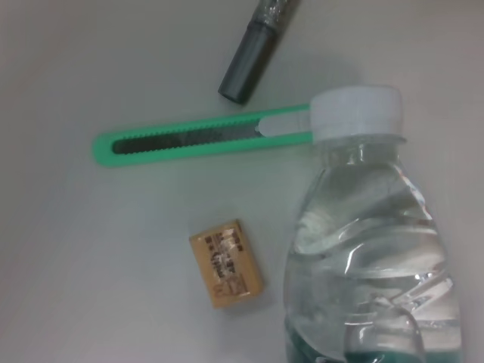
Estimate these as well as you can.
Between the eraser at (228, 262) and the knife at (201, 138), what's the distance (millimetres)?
The Euclidean distance from the eraser at (228, 262) to the knife at (201, 138) measures 55 millimetres.

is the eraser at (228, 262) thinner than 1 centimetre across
No.

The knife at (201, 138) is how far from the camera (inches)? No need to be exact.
The knife at (201, 138) lies at roughly 8 inches from the camera.

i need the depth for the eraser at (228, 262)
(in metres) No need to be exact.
The camera sees the eraser at (228, 262) at a depth of 0.19 metres.

